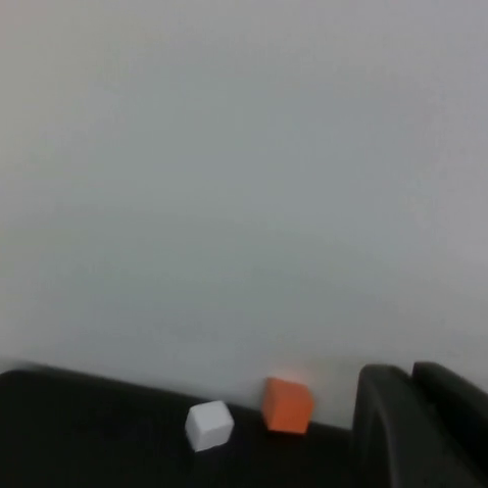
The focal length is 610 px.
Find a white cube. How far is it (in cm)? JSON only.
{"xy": [209, 425], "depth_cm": 57.2}
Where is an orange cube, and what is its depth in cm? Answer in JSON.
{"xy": [287, 405], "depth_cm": 60.0}
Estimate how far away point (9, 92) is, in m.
0.47
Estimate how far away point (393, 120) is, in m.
0.43
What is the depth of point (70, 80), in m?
0.46
